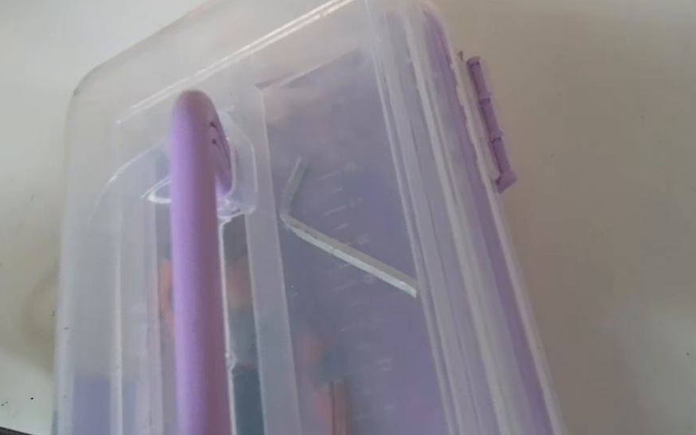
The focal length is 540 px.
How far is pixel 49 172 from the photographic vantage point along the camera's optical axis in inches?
16.74

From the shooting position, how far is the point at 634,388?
214 mm

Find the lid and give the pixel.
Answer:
(286, 56)

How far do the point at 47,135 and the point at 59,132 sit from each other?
0.55 inches

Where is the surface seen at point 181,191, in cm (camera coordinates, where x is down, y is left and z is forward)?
(-0.5, 3.9, 12.6)

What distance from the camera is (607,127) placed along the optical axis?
0.252 meters

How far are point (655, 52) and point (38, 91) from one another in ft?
1.519

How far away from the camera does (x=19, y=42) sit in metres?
0.510

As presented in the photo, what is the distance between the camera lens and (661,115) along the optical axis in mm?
244

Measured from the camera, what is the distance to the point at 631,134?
0.246 metres

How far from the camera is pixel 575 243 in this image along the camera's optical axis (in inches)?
9.47

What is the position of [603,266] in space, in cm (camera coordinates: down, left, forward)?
(2.0, -10.8, 23.3)

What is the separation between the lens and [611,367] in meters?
0.219
